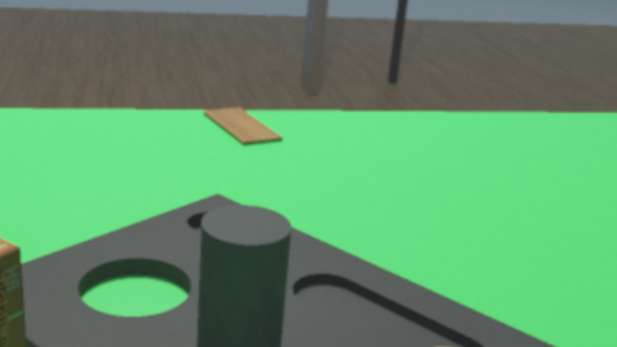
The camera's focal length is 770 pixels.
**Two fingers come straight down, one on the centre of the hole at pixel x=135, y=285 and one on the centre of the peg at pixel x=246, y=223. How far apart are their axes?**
7.3 cm

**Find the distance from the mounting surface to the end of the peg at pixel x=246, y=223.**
6.0 cm

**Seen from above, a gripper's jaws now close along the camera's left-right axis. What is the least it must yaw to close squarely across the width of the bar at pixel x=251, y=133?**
32 degrees

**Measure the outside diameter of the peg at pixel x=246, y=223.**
3.0 cm

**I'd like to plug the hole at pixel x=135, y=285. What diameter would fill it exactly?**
4.8 cm

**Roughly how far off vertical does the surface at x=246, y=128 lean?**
90 degrees

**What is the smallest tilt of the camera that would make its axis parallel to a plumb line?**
68 degrees

